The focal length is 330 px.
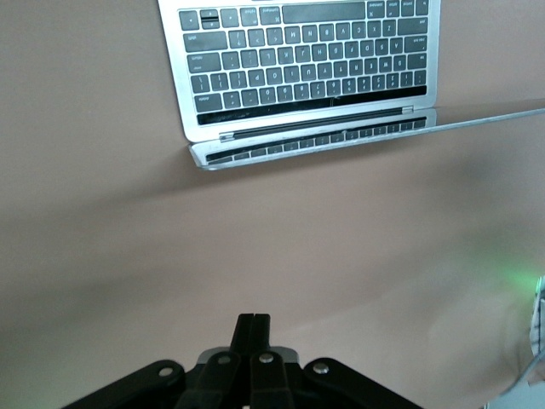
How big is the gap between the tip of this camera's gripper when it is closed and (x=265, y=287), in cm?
25.9

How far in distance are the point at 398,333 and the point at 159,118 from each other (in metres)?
0.466

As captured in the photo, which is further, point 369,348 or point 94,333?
point 369,348

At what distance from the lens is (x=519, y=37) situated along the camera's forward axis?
1.369 ft

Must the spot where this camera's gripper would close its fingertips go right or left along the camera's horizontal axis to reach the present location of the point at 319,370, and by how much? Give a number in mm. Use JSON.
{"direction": "right", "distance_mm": 25}

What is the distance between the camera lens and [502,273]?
0.552m

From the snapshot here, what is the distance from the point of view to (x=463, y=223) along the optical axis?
0.490 meters

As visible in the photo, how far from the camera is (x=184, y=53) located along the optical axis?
0.311 meters

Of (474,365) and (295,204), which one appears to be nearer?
(295,204)

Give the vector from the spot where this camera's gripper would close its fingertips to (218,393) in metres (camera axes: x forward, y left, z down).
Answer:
(-0.072, 0.006, -0.010)

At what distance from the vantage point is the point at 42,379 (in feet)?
1.211

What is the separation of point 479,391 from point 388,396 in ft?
2.373

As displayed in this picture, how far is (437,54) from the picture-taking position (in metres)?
0.388

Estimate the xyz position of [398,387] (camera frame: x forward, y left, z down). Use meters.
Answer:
(0.561, -0.211, 0.307)

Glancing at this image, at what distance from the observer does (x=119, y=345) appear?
1.262 feet

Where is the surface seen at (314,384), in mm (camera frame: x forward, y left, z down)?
(104, -13, 56)

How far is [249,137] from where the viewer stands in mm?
351

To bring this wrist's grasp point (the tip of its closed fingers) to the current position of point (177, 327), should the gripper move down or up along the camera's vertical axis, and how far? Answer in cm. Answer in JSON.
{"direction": "down", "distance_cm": 8.3}

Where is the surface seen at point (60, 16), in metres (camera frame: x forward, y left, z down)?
(0.278, 0.183, -0.163)

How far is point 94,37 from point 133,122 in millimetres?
77

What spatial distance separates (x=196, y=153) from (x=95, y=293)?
0.653 feet

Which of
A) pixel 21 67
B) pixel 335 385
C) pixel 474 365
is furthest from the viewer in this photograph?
pixel 474 365

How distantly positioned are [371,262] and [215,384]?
0.392 metres

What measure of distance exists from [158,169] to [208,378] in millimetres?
272

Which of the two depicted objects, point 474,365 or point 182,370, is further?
point 474,365

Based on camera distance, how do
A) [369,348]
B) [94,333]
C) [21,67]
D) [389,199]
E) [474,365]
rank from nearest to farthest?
[21,67]
[94,333]
[389,199]
[369,348]
[474,365]

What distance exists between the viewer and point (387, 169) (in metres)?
0.422
